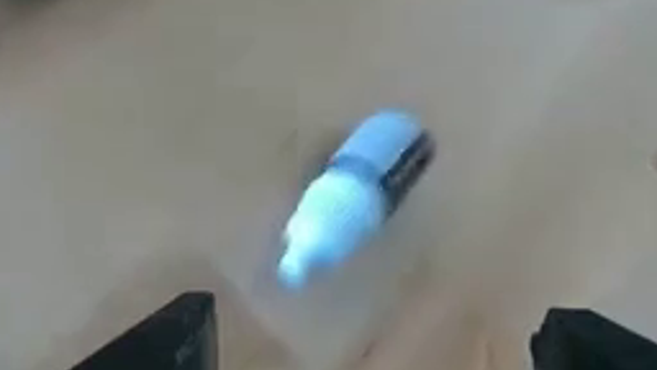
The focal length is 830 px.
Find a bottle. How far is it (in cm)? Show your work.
Location: (363, 183)
Edge pixels: (282, 283), (415, 120)
Span in the image = √((415 - 282)² + (283 - 120)²) = 210 px
Physical span ≈ 5.1 cm
Distance from the camera = focal length × physical span / span in the image = 830 × 5.1 / 210 = 20.2 cm
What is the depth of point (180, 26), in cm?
19.6
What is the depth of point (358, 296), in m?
0.197
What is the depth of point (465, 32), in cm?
25.4
